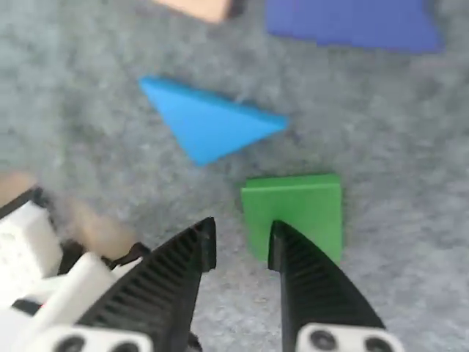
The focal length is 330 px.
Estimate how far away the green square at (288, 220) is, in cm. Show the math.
Physical size ≈ 3.5 cm
Edge pixels: (245, 221), (342, 219)
Size in the image = sqrt((342 - 245)^2 + (221 - 219)^2) = 97 px
Distance = focal length * physical size / size in the image = 330 * 3.5 / 97 = 11.9 cm
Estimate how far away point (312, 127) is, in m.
0.109
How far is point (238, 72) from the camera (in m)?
0.104
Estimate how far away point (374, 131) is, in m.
0.106
